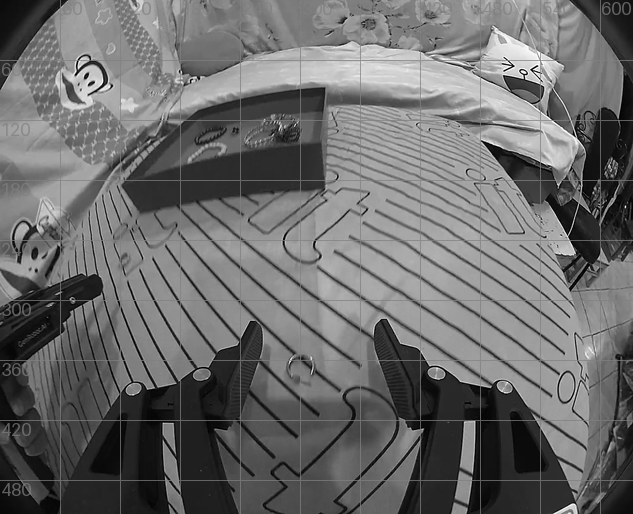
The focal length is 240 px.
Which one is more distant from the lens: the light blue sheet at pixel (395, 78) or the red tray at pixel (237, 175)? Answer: The light blue sheet is further away.
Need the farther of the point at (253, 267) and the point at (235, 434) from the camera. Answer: That would be the point at (253, 267).
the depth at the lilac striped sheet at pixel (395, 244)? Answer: That's 181 mm.
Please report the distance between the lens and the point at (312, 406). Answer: 122 mm from the camera.
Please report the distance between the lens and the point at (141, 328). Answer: Roughly 159 mm.
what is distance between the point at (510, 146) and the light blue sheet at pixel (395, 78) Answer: Roughly 313 mm in a straight line.
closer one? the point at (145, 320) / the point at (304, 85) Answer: The point at (145, 320) is nearer.
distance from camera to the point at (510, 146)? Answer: Roughly 378 mm from the viewpoint.
